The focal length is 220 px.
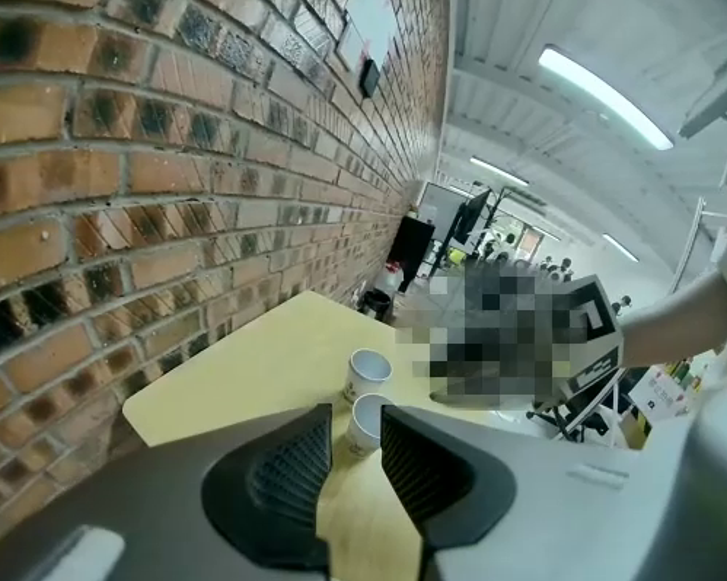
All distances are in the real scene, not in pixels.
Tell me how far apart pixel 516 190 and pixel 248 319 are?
5.00m

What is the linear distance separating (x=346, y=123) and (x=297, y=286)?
502 millimetres

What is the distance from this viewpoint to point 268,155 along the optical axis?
0.34 metres

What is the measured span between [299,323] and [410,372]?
31.1cm

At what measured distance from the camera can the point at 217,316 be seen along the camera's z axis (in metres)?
0.38

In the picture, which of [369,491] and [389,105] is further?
[389,105]

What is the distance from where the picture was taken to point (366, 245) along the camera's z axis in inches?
54.47

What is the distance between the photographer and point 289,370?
41.0 centimetres

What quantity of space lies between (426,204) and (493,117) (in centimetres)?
167.7

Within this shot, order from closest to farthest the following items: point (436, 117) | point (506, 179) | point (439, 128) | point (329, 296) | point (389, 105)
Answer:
point (389, 105) < point (329, 296) < point (436, 117) < point (439, 128) < point (506, 179)

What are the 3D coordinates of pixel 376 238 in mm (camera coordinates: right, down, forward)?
(97, -386, 1594)

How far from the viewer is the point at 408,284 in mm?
2708

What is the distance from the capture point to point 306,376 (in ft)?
1.35

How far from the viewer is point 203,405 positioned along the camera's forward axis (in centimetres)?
27.4

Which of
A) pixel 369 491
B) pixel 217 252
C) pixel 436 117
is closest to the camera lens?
pixel 369 491

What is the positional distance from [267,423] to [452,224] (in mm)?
3311

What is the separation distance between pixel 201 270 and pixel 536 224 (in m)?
5.21

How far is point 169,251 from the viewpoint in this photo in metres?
0.24

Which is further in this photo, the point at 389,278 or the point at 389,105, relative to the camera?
the point at 389,278

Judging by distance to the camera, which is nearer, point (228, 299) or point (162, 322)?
point (162, 322)

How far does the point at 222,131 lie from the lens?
0.24 metres

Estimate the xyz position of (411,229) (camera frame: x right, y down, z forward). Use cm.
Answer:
(58.5, -74.6, 261.5)

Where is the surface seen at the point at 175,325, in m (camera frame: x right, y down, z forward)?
(-0.306, 0.055, 0.288)
